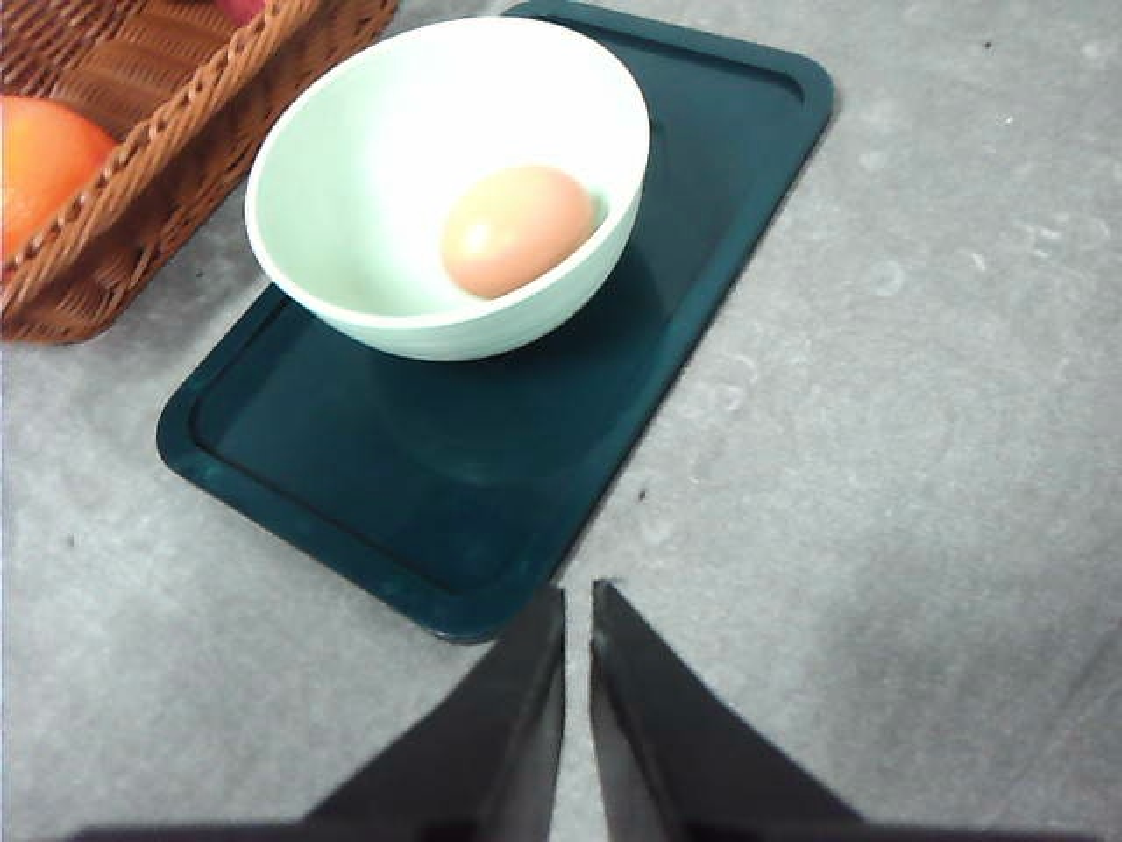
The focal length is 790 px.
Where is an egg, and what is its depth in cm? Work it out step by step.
Pixel: (523, 218)
Opposite edges: (448, 269), (577, 183)
Size in pixels = √((577 - 448)² + (269 - 183)²) = 155 px
True size ≈ 5.4 cm
Distance from the camera = focal length × true size / size in pixels = 790 × 5.4 / 155 = 27.5 cm
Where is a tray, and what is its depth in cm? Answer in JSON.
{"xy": [442, 483], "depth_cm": 26.8}
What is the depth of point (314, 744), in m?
0.238
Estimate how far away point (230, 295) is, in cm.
32.7
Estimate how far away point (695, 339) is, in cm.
27.9
